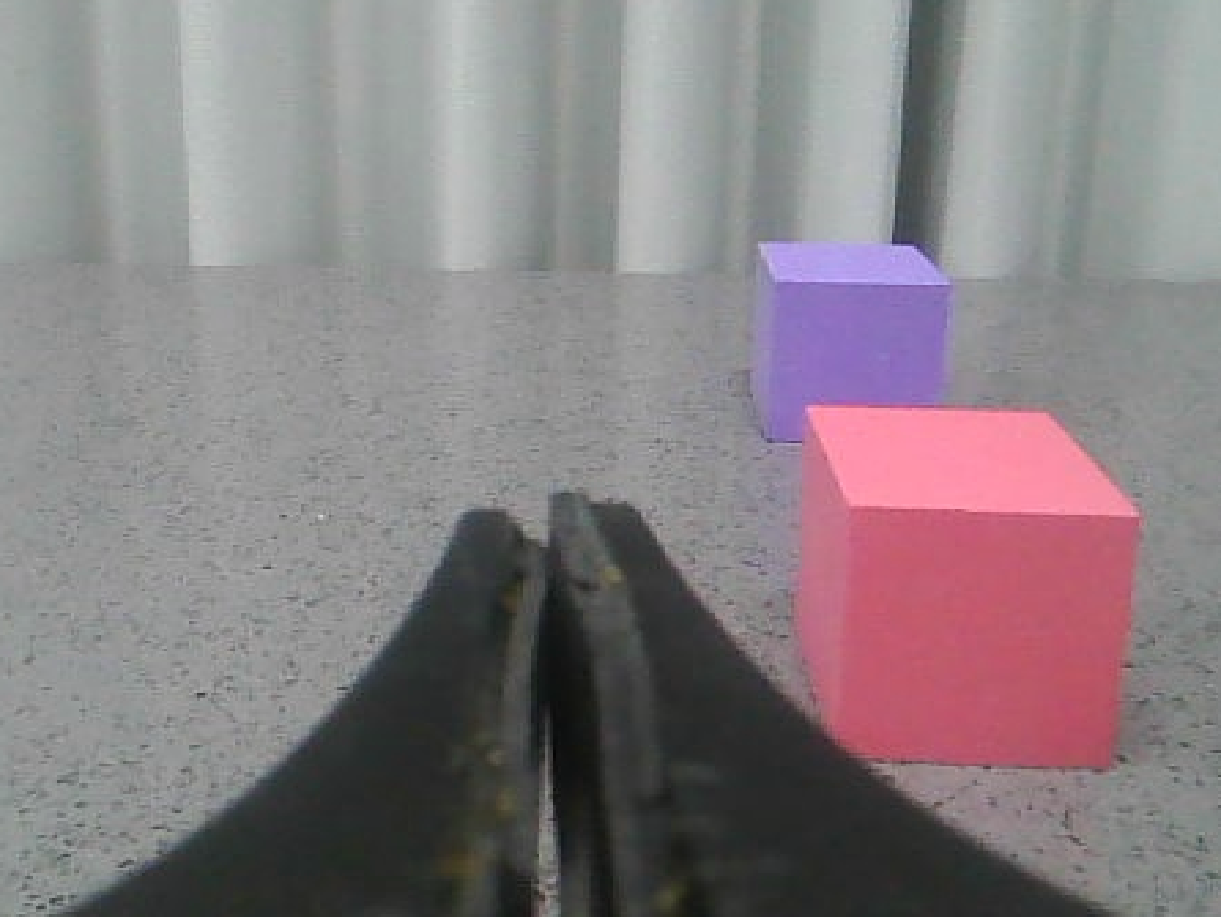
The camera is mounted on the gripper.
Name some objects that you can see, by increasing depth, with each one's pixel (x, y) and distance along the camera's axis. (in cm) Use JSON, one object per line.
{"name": "pink cube", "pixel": [965, 581], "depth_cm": 28.0}
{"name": "purple cube", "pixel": [833, 324], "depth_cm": 46.7}

